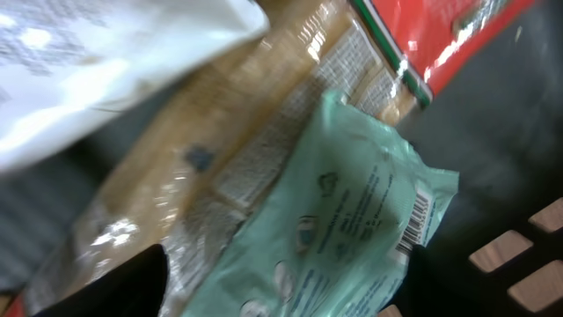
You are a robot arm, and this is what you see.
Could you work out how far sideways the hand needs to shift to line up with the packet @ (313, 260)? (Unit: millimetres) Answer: right 11 millimeters
